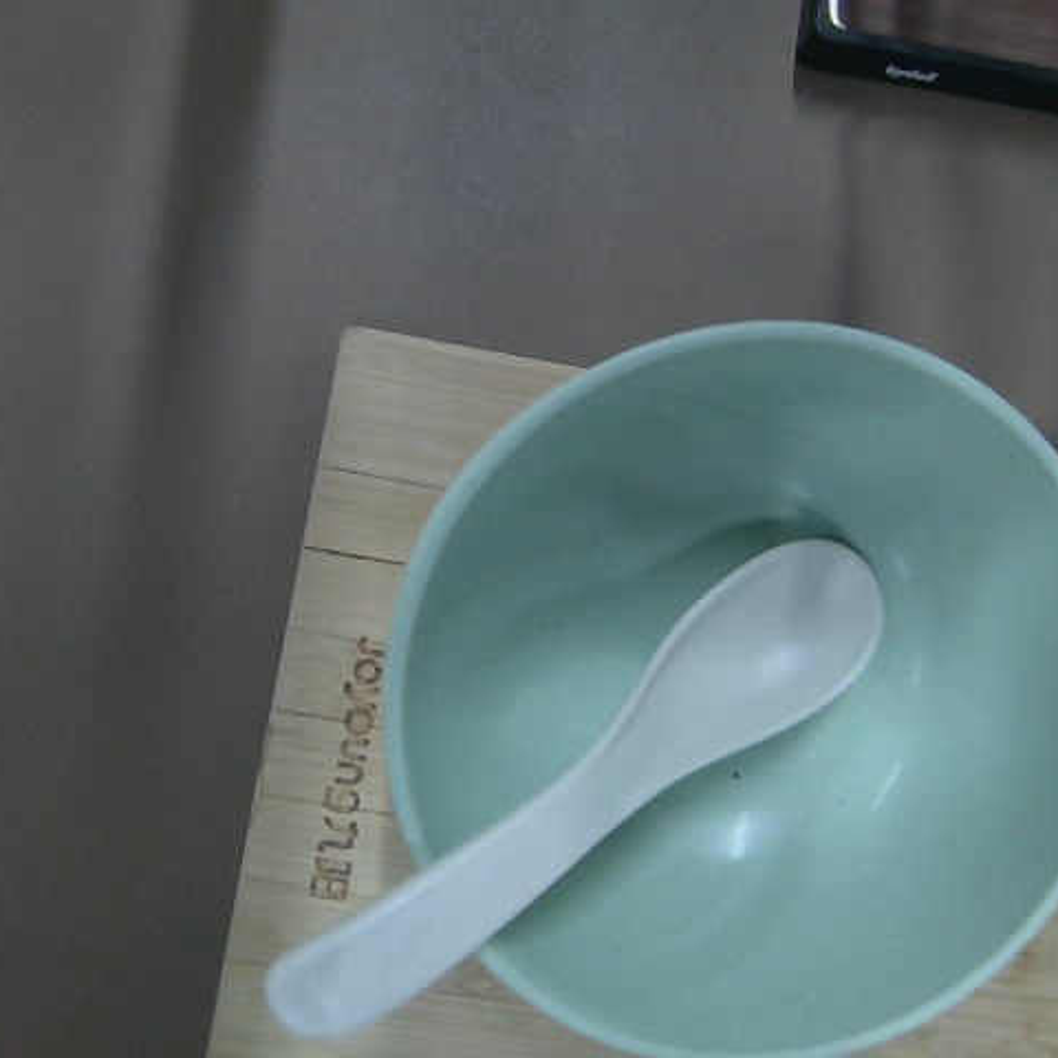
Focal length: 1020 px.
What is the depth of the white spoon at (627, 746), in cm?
20.3
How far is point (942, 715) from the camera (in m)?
0.217
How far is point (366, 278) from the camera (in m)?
0.299
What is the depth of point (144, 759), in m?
0.284
